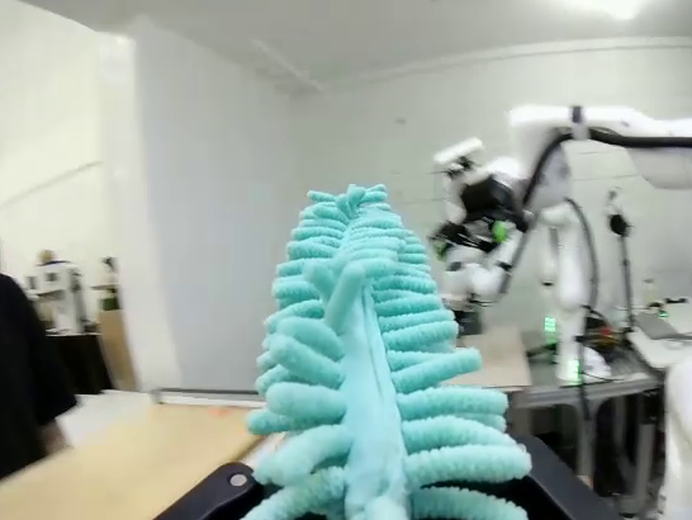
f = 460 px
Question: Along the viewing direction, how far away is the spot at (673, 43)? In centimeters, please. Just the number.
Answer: 269.8

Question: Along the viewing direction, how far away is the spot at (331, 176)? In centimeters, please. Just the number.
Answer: 353.3

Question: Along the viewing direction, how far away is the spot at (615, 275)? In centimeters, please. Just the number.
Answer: 292.3

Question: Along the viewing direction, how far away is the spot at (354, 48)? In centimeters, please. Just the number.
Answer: 283.4

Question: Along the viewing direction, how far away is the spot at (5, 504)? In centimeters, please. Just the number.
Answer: 27.0

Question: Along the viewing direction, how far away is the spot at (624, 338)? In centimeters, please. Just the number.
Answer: 191.4

